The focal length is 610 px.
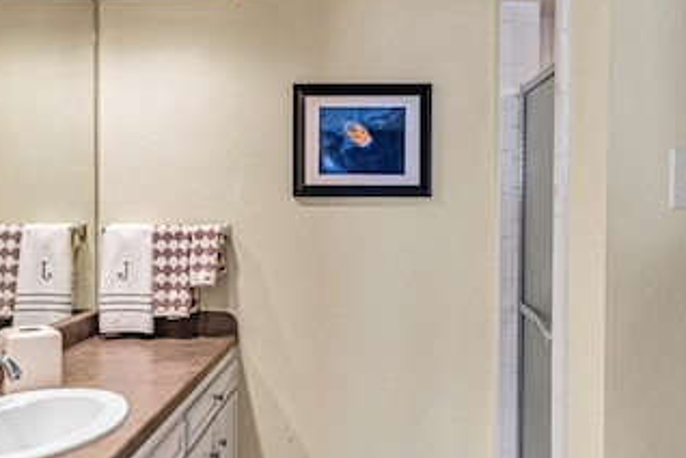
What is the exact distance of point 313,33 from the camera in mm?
2265

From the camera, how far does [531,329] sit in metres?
2.10

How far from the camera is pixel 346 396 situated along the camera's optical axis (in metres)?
2.32

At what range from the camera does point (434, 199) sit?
2.27 meters

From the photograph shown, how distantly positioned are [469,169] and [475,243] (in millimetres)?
273

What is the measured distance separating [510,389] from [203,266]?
1.19 meters

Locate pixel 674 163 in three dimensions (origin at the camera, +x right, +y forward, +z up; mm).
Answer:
(646, 1186, 129)

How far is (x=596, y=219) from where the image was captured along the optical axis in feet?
4.15

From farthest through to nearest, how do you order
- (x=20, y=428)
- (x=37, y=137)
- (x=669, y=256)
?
(x=37, y=137) → (x=20, y=428) → (x=669, y=256)

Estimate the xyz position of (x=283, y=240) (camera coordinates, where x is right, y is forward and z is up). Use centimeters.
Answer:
(-22, 230, -4)

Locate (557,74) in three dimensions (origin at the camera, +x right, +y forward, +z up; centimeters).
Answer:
(53, 149, 38)

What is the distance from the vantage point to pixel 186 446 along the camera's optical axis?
175 centimetres

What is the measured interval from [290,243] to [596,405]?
4.25 feet

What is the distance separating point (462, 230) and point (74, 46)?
1.56m

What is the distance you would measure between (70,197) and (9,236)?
0.31m

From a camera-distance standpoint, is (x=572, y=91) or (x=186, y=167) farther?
(x=186, y=167)

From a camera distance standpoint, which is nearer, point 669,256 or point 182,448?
point 669,256

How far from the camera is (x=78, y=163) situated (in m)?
2.20

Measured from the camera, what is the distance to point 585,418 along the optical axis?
4.39 feet

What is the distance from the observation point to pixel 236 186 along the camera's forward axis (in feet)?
7.55

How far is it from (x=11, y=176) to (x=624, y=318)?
1.76 metres

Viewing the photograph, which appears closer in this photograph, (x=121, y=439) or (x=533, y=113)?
(x=121, y=439)

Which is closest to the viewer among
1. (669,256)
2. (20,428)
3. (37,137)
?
(669,256)
